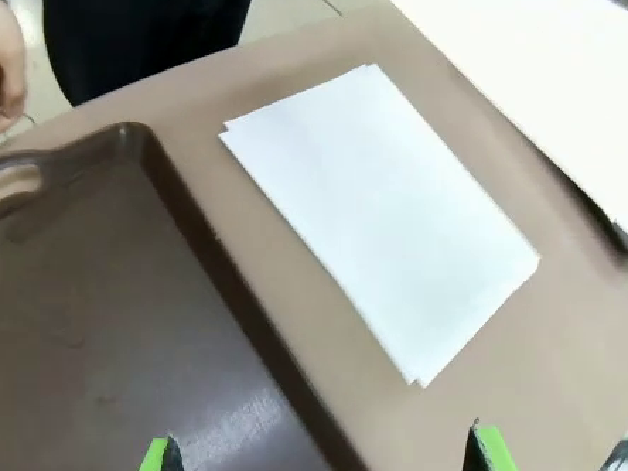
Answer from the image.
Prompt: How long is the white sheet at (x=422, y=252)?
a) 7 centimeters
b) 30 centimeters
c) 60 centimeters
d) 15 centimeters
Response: b) 30 centimeters

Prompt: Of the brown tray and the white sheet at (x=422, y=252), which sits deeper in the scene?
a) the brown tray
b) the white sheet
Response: b) the white sheet

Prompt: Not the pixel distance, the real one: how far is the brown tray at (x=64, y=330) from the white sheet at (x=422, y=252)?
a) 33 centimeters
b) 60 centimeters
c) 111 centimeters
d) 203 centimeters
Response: a) 33 centimeters

